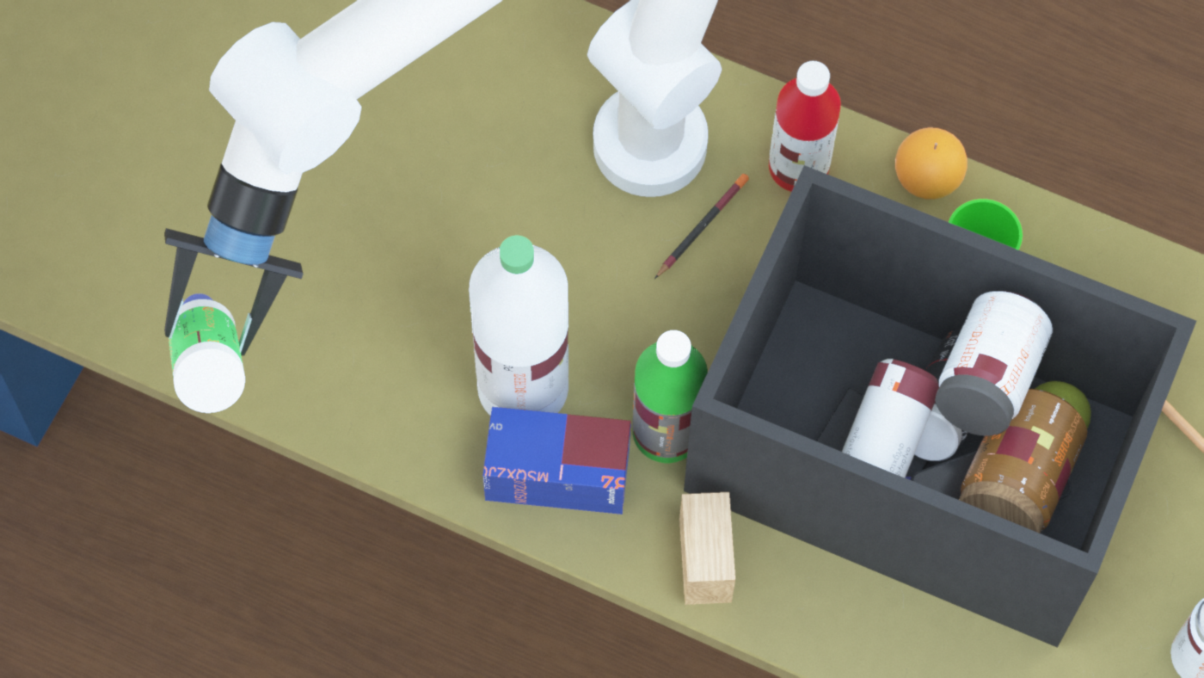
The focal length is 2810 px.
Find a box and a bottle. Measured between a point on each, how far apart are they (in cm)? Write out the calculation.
Box: pixel (556, 460), depth ≈ 261.9 cm
Bottle: pixel (804, 125), depth ≈ 268.2 cm
Offset in the image plane ≈ 39.5 cm
Depth offset = 268.2 − 261.9 = 6.3 cm
Straight-line distance = √(offset in the image plane² + depth offset²) = √(39.5² + 6.3²) = 40.0 cm
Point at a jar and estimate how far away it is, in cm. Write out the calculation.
Position in the image: (893, 416)
Edges: (873, 464), (913, 366)
Apparent size = √((913 − 873)² + (464 − 366)²) = 106 px
Actual size ≈ 9.7 cm
Depth = focal length × actual size ÷ apparent size = 2810 × 9.7 ÷ 106 = 257.1 cm
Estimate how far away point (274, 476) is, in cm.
365.4
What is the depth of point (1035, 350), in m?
2.530
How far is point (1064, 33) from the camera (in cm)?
392.1
